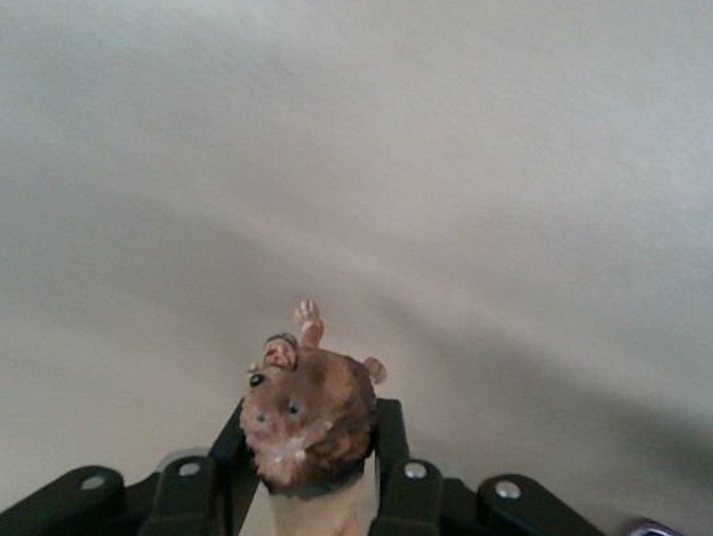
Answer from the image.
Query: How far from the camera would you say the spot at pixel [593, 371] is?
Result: 0.227 m, roughly.
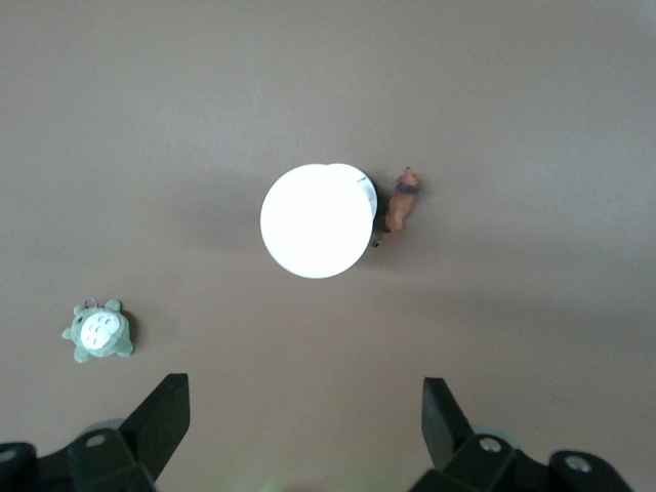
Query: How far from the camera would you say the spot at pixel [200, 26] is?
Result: 0.597 m, roughly.
